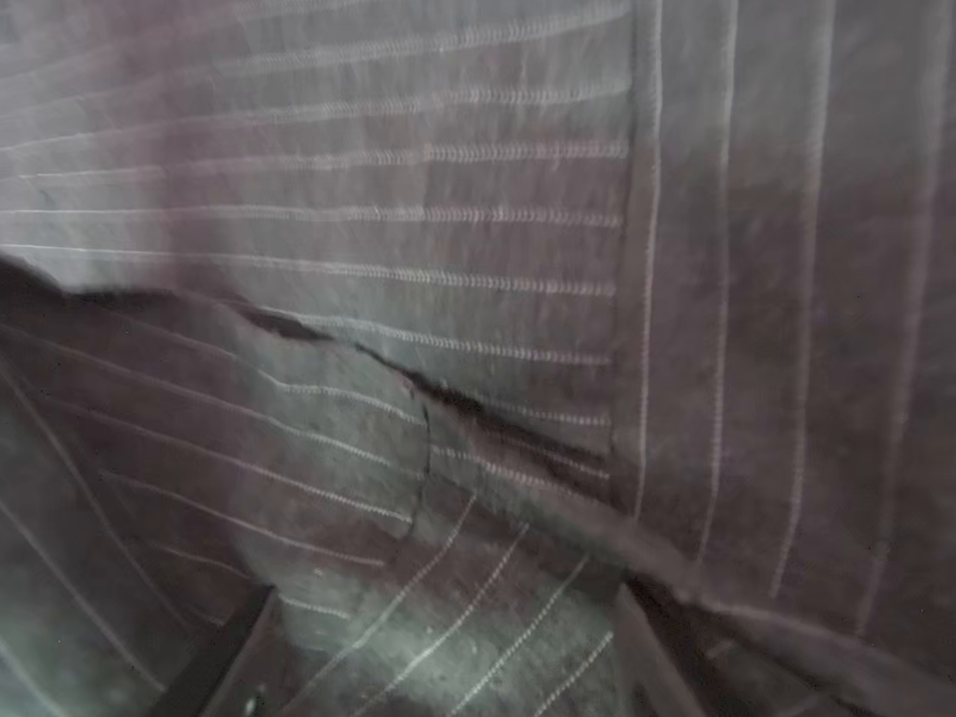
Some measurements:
Query: Is the cloth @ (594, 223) beyond where the jaws end up after a 1 cm advance along their pointing direction? True or false?
Result: True.
Query: Could you tell me how far to the left or right the cloth is from the fingers?
Result: 2.9 cm to the right.
Query: Up or down in the image to point at the cloth?
Result: Up.
